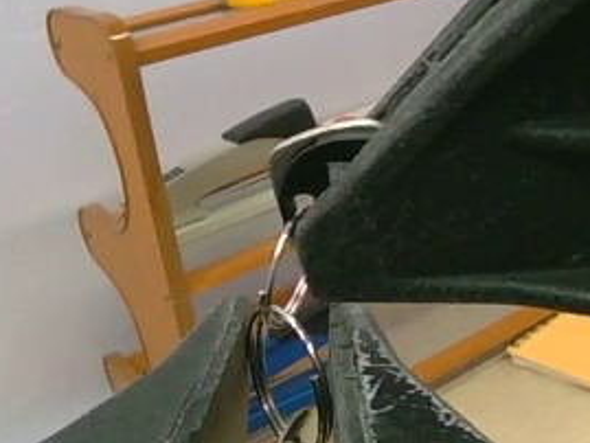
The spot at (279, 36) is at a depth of 69.3 cm.
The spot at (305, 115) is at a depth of 58.4 cm.
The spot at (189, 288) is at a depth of 47.9 cm.
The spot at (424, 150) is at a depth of 10.4 cm.
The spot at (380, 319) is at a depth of 71.6 cm.
